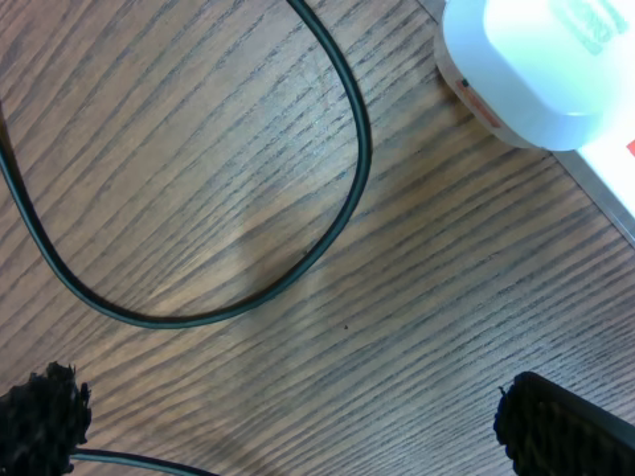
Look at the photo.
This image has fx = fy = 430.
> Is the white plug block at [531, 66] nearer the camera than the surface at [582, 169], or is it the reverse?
the white plug block at [531, 66]
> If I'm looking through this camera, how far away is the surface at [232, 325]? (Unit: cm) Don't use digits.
nineteen centimetres
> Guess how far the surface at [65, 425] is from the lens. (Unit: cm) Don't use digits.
eight centimetres
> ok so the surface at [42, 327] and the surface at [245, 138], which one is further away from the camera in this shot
the surface at [42, 327]
